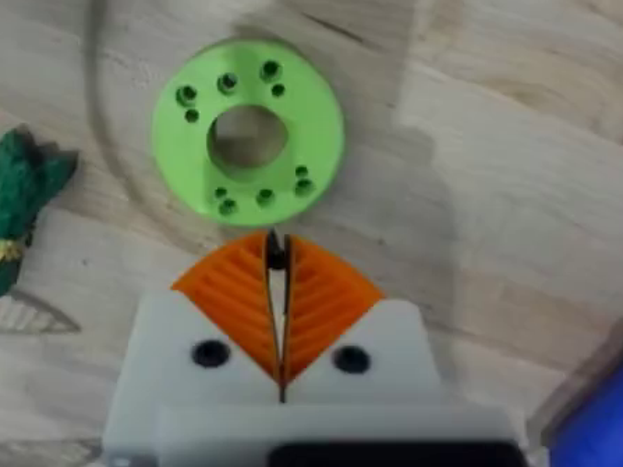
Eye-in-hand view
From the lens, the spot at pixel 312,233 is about 11.0 inches away.
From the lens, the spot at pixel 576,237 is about 11.5 inches away.
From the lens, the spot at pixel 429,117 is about 9.9 inches away.
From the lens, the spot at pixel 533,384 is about 13.5 inches away.
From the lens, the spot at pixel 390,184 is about 10.5 inches away.
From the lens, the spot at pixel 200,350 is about 5.9 inches away.
